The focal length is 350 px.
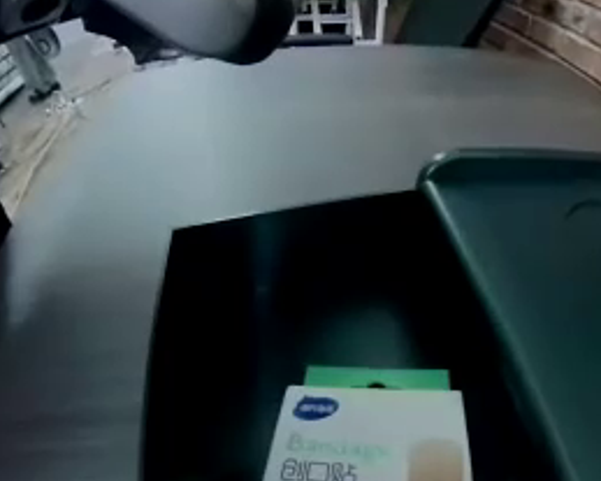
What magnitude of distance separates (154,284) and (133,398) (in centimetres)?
8.1

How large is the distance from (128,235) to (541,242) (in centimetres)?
28.3

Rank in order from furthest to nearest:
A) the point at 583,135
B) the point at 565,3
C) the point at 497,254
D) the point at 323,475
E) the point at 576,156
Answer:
the point at 565,3, the point at 583,135, the point at 576,156, the point at 497,254, the point at 323,475

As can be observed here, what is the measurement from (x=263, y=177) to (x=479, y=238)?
215 mm

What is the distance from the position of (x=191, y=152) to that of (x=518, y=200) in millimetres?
310

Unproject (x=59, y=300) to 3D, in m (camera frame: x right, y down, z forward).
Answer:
(-0.180, 0.038, 0.241)

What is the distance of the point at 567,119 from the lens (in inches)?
14.50

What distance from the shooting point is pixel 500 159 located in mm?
151

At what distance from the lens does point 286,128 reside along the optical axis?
1.215 feet

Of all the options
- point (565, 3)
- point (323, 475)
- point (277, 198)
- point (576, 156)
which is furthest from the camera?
point (565, 3)

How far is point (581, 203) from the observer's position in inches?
5.42

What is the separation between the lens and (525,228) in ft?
0.421

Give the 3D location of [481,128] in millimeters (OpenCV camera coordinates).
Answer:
(190, -128, 347)

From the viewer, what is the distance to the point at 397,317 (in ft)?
0.631

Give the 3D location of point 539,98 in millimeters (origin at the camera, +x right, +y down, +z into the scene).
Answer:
(321, -214, 415)

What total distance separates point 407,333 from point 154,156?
1.021 ft

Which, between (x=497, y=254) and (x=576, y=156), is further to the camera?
(x=576, y=156)

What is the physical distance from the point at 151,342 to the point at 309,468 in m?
0.077

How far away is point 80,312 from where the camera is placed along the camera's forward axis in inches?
9.08

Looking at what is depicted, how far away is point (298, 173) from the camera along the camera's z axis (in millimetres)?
309

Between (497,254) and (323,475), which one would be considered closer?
(323,475)

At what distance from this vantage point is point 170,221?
0.284 meters

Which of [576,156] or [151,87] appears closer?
[576,156]
